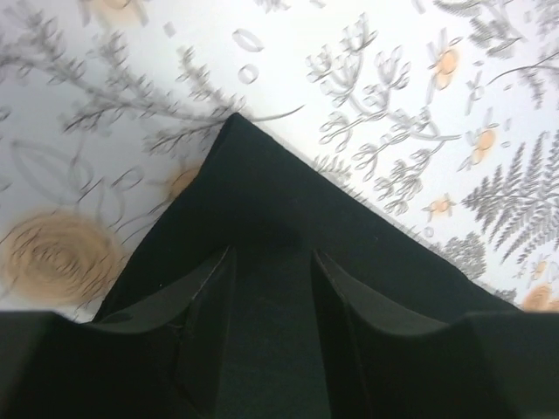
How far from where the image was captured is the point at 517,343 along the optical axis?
3.1cm

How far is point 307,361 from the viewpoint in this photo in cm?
19.6

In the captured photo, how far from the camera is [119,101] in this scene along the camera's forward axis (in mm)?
114

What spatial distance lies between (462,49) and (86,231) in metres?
0.182

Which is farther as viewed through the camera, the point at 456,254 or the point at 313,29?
the point at 456,254

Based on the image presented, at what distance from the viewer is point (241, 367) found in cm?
17.7

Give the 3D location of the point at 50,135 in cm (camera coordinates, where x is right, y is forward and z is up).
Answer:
(-7.2, 11.0, 2.5)

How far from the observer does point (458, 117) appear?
17.4 cm

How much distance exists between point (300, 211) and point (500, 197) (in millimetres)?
143

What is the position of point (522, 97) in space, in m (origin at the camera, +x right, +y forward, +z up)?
(0.139, 0.188, 0.064)

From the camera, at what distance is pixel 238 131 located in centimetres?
13.3

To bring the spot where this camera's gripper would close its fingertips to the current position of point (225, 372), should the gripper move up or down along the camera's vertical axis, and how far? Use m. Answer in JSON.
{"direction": "down", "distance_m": 0.064}

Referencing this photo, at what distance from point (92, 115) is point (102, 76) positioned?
13mm

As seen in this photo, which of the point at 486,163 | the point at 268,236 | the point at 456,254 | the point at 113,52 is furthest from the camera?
the point at 456,254

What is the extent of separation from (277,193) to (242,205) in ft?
0.054

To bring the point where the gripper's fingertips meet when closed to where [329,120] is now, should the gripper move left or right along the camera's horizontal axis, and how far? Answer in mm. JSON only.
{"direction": "right", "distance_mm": 26}

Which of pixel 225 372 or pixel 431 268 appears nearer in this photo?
pixel 225 372

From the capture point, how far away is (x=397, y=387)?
5.4 cm

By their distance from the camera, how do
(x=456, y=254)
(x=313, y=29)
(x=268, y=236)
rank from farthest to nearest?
(x=456, y=254), (x=268, y=236), (x=313, y=29)

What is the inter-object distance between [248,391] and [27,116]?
16.4 centimetres

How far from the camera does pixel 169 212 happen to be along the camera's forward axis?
0.440 feet

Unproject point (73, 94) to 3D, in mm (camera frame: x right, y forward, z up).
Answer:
(-63, 108, 38)

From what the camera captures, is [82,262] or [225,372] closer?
[82,262]

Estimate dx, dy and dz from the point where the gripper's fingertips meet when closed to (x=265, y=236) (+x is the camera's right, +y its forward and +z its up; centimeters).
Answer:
(-0.2, 0.6, 0.7)

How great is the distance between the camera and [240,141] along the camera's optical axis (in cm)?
13.4

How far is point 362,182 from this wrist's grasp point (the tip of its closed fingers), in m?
0.058
